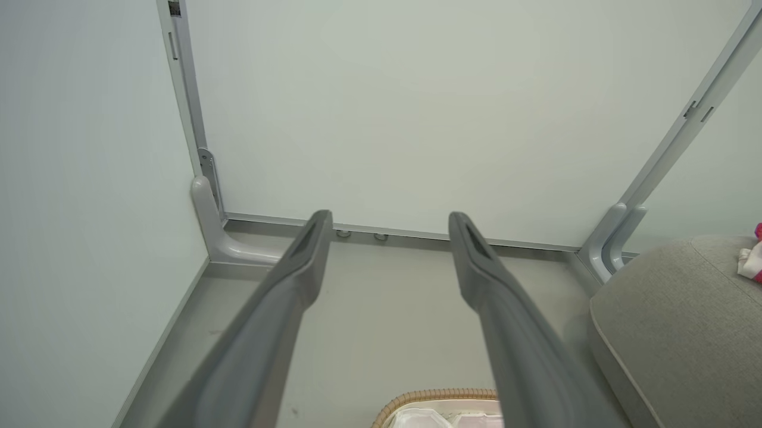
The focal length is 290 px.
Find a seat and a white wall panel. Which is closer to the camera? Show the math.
Seat: at (666, 315), depth ≈ 42.7 cm
White wall panel: at (386, 118), depth ≈ 56.4 cm
Depths: 42.7 < 56.4
Closer: seat
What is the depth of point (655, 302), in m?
0.45
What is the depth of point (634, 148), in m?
0.63
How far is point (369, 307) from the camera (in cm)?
63.6
